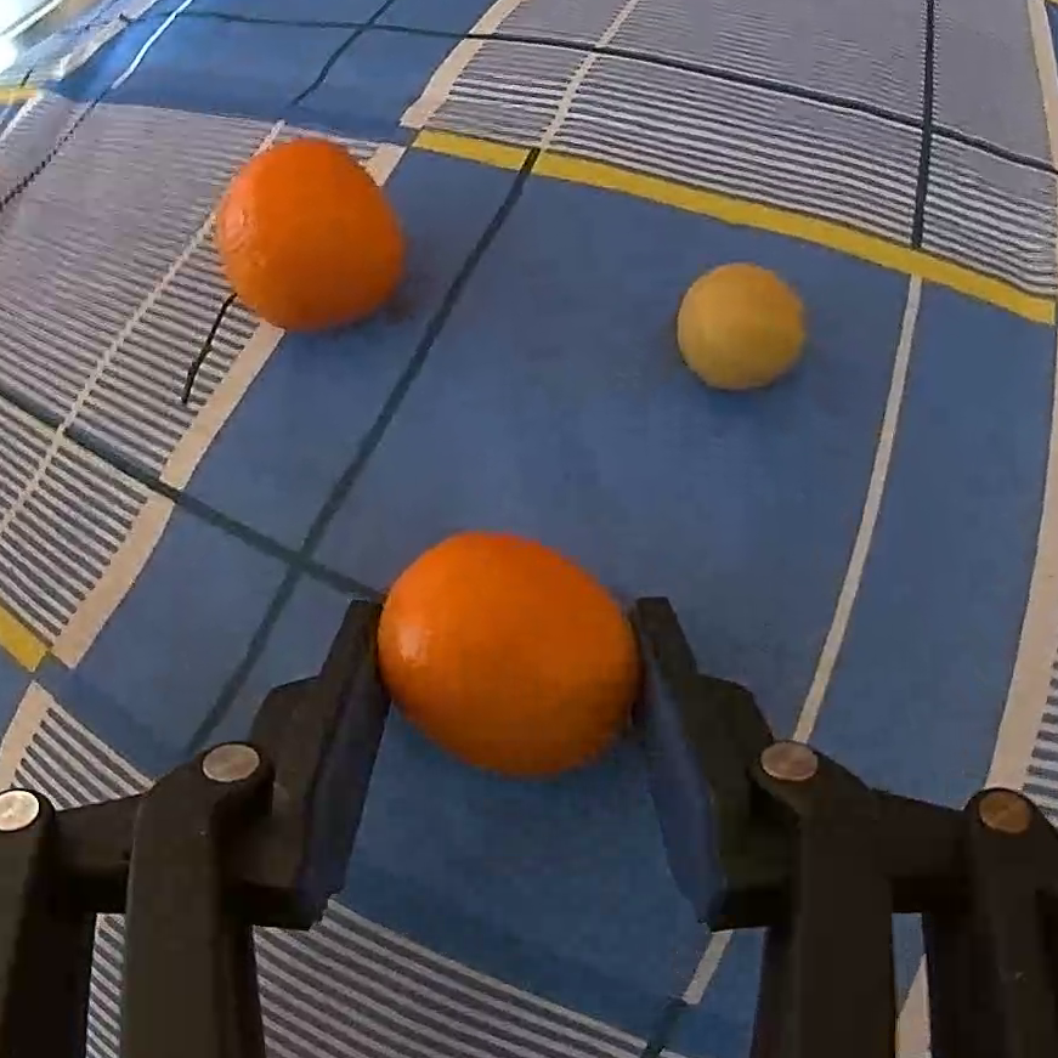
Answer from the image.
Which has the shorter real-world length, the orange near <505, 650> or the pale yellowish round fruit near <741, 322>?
pale yellowish round fruit
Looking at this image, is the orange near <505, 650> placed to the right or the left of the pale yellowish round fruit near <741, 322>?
left
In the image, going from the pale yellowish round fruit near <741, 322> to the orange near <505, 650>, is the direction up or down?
down
